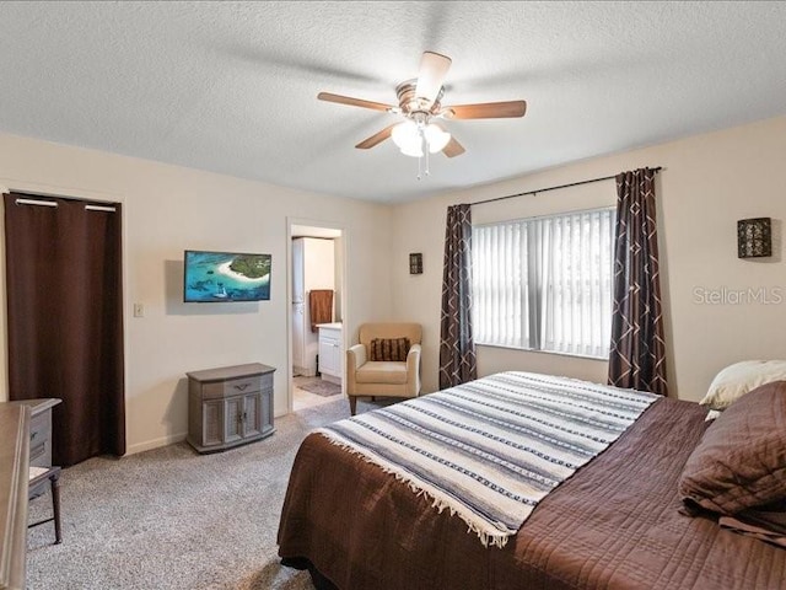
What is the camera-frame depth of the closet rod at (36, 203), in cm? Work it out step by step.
Edges: (15, 201), (57, 204)
True size across the line of sight ~ 30.6 cm
Size in the image = sqrt((57 - 15)**2 + (204 - 201)**2) = 42 px
Focal length ~ 380 px
Depth = focal length * true size / size in the image = 380 * 30.6 / 42 = 276.9 cm
